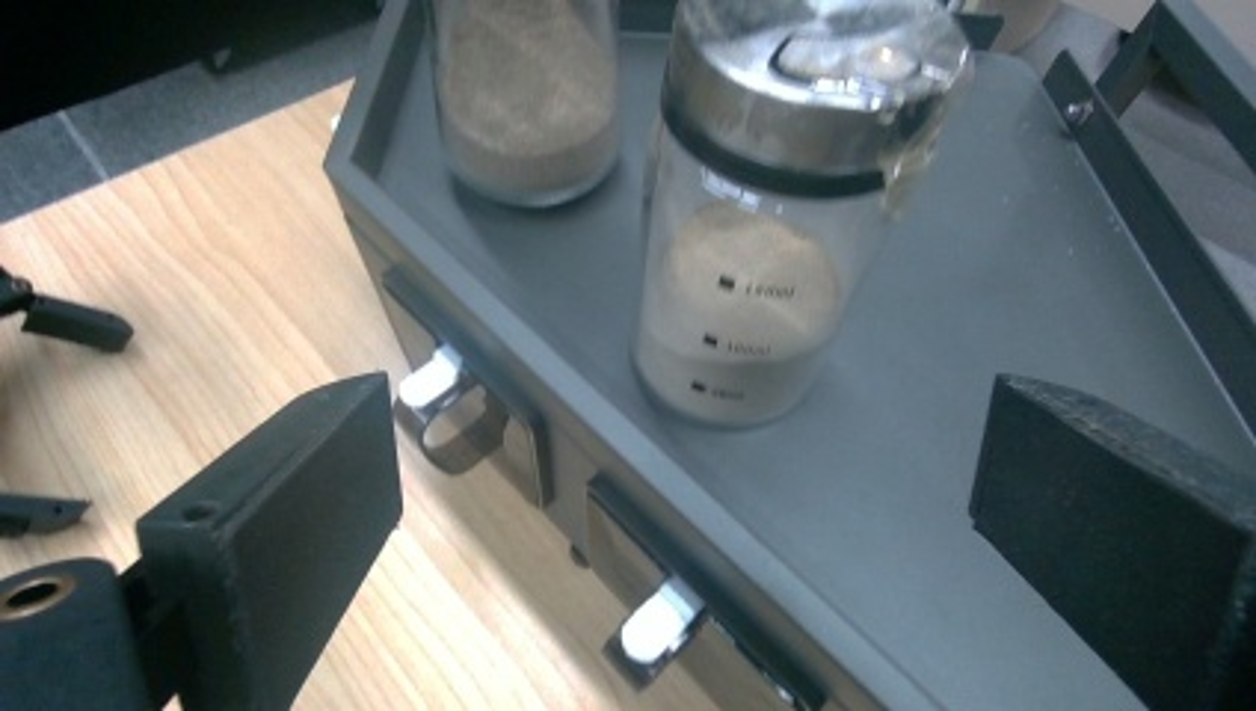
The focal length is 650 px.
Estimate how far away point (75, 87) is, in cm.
119.0
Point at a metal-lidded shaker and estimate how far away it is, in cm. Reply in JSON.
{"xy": [771, 223], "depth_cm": 12.3}
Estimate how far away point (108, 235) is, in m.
0.37
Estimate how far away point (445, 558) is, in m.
0.27
